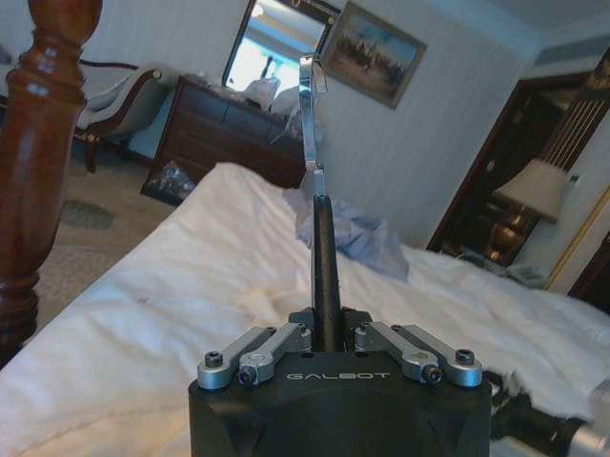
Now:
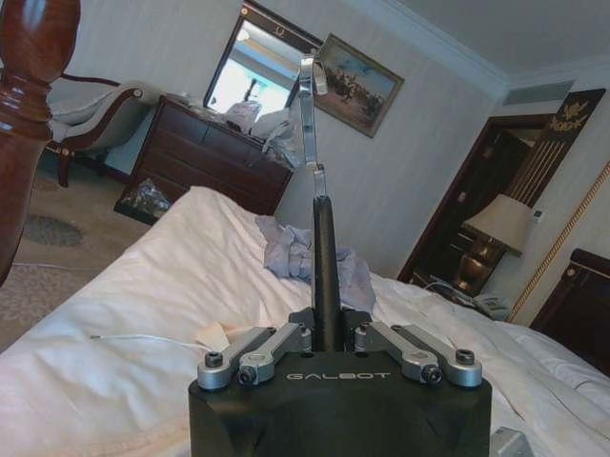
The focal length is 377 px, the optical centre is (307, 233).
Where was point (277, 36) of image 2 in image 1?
[293, 7]
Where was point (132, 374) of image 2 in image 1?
[181, 335]
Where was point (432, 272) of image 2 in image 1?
[462, 243]
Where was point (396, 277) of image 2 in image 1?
[426, 247]
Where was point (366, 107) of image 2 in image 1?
[388, 76]
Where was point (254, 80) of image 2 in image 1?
[270, 57]
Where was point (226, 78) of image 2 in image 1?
[242, 56]
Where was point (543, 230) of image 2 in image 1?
[581, 195]
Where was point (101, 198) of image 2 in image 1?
[128, 182]
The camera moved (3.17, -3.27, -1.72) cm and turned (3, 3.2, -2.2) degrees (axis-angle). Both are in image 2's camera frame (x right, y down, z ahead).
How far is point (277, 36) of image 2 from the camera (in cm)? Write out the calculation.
Match in image 1: (293, 7)
Lens distortion: small
With the camera's turn undone = (293, 7) rotated by (-3, -3.2, 2.2) degrees = (281, 32)
Disparity in x = 281 - 277 = 4 px, too small to triangulate
Depth by eye ≈ 318.9 cm
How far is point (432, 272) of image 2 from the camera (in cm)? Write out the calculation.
Match in image 1: (462, 243)
Lens distortion: small
With the camera's turn undone = (462, 243) rotated by (-3, -3.2, 2.2) degrees = (437, 268)
Disparity in x = 437 - 432 = 5 px, too small to triangulate
Depth by eye ≈ 386.5 cm
